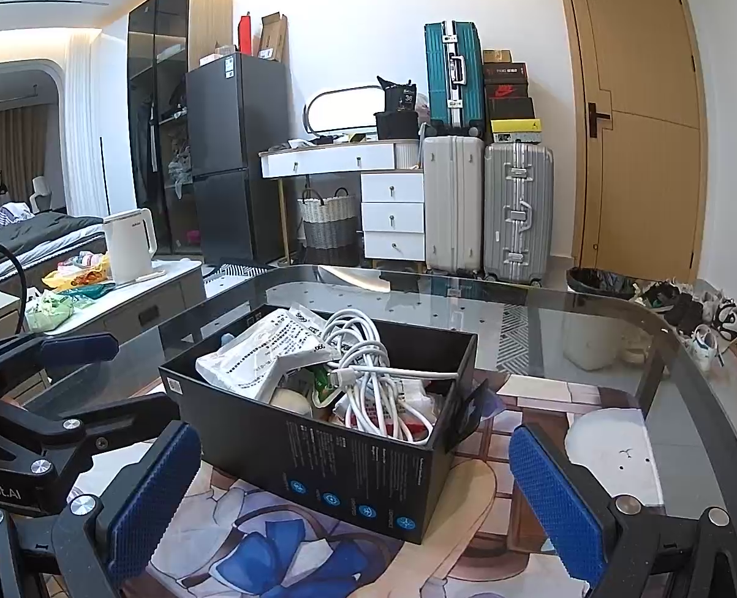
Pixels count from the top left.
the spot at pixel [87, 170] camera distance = 275.7 cm.
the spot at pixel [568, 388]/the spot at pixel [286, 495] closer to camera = The spot at pixel [286, 495].
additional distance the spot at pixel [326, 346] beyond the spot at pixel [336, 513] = 5.5 cm.
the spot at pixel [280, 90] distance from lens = 229.4 cm.
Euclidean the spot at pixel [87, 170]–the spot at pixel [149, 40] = 140.1 cm.
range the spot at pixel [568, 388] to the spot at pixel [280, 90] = 263.4 cm.
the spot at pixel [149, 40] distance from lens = 223.1 cm.
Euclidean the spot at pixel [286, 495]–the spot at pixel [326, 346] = 10.2 cm.
